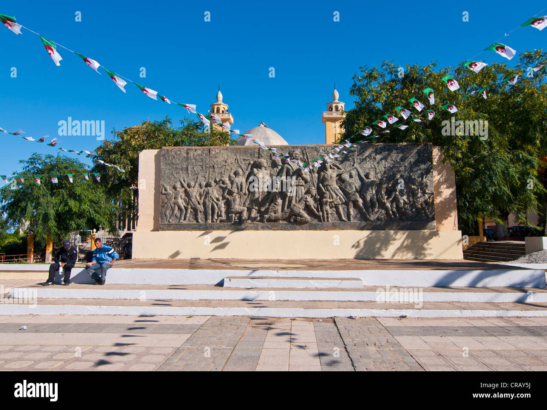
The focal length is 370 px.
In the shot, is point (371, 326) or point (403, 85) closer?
point (371, 326)

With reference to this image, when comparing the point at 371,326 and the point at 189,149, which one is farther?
the point at 189,149

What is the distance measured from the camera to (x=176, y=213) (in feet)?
42.5

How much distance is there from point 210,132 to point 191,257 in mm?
13544

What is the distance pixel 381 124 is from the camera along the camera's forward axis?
11.0m

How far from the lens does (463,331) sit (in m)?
5.48

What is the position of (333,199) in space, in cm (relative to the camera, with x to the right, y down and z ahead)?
(203, -19, 1244)

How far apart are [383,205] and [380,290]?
17.7 ft

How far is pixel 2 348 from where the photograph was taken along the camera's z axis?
466 cm

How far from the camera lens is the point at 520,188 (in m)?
12.9

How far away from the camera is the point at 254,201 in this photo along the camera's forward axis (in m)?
12.7

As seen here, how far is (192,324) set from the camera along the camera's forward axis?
5.93 m

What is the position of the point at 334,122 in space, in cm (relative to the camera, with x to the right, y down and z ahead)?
(907, -1220, 5490)

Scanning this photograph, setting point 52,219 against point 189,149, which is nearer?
point 189,149

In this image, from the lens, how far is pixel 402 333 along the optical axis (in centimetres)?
537

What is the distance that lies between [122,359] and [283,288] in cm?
406

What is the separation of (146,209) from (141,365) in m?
10.0

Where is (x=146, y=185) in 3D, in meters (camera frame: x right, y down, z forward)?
(-4.61, -0.72, 13.41)

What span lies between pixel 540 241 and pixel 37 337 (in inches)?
581

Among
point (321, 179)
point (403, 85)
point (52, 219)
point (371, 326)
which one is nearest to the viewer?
point (371, 326)

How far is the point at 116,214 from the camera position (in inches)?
899

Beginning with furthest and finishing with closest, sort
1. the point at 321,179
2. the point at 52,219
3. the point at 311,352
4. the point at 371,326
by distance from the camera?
the point at 52,219 → the point at 321,179 → the point at 371,326 → the point at 311,352
